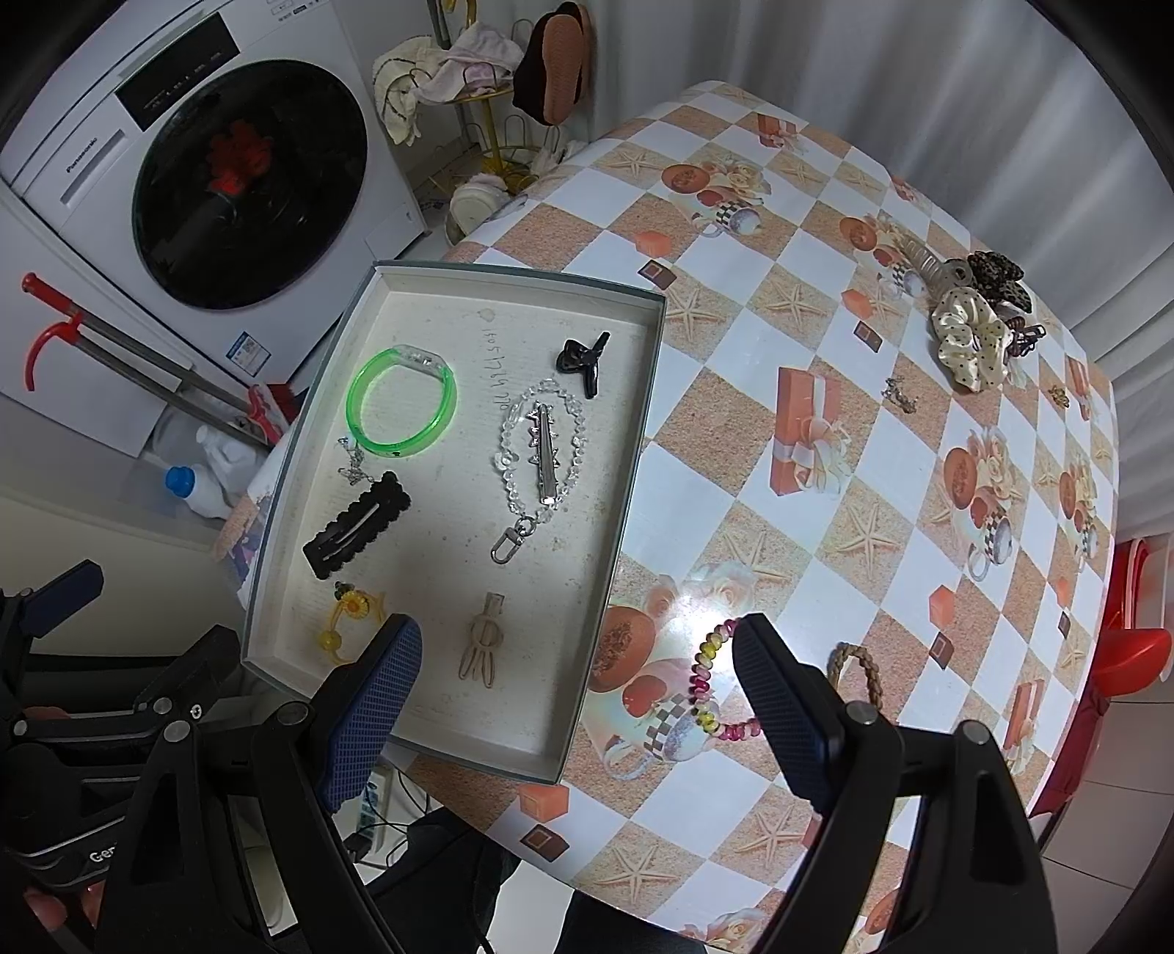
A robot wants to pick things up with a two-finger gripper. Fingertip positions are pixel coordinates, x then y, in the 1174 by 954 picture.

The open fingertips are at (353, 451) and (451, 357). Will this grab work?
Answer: Yes

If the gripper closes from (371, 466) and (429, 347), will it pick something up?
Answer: Yes

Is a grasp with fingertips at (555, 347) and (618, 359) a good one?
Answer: Yes

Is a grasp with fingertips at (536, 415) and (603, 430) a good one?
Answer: No

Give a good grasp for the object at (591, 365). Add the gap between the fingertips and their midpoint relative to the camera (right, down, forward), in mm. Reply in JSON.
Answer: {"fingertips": [[550, 355], [617, 368]], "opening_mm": 44, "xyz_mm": [5, -88, 275]}

